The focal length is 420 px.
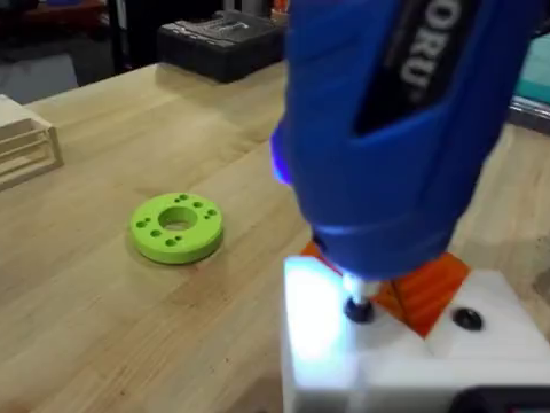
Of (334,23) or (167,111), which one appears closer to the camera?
(334,23)

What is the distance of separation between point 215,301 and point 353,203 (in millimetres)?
266

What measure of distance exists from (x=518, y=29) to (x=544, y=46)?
0.768m

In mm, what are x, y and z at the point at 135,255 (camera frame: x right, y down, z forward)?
(-130, 46, 387)

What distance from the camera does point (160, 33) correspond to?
2.450 ft

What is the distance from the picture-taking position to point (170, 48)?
75.1 centimetres

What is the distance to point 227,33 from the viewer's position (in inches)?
29.49

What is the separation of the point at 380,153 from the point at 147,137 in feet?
1.657

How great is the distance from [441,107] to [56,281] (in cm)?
35.3

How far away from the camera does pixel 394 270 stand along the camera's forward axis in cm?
12.8

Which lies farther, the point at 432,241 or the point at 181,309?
the point at 181,309

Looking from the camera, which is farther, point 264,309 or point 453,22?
point 264,309

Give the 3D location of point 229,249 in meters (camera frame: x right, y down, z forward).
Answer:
(-0.044, 0.042, 0.407)

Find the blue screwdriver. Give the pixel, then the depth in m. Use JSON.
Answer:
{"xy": [395, 126], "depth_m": 0.098}

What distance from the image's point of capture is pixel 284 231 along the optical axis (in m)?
0.438

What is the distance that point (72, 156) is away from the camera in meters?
0.505

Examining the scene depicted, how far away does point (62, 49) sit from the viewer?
1.452m

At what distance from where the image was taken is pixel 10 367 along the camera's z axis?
289 mm
